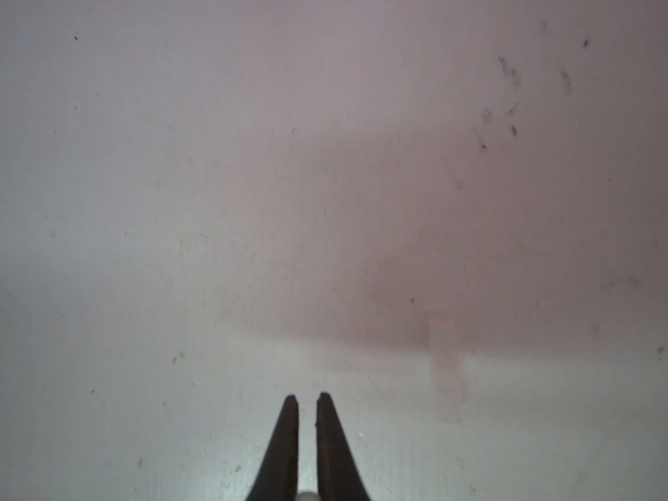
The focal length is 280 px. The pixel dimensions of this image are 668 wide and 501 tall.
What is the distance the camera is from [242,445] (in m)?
0.15

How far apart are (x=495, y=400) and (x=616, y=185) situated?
11.3cm

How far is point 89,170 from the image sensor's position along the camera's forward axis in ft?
0.54

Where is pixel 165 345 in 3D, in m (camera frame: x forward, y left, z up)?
(0.153, 0.097, -0.050)

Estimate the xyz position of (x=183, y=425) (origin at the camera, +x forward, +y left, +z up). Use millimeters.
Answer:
(148, 83, -90)

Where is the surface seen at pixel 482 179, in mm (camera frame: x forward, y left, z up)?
(152, -76, 34)

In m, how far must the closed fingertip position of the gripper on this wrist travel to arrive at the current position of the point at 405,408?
0.07

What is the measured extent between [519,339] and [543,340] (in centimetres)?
1.0

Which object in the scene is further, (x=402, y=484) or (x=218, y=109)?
(x=218, y=109)

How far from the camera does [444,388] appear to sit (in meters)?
0.14

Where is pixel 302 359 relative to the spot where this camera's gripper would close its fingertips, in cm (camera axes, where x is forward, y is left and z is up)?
(5.3, 0.9, -0.3)

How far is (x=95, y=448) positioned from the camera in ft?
0.49

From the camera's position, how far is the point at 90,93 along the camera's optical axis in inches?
6.73

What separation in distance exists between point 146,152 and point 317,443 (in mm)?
178

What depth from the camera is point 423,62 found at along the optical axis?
0.527 feet

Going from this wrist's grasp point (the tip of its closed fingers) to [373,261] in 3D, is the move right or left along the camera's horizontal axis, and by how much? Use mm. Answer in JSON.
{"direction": "right", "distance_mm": 28}

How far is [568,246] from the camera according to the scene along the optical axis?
0.15m

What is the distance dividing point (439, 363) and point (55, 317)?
0.22 meters

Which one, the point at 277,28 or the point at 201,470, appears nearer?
the point at 201,470

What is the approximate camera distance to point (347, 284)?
0.495 feet

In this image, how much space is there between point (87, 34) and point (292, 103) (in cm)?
15.4

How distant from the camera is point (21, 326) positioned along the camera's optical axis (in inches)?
6.24

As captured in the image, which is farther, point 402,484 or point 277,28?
point 277,28

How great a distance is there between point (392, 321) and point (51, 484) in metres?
0.21

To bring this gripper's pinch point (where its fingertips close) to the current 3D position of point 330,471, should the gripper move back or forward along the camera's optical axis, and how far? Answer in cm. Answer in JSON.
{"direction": "back", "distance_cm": 3.2}
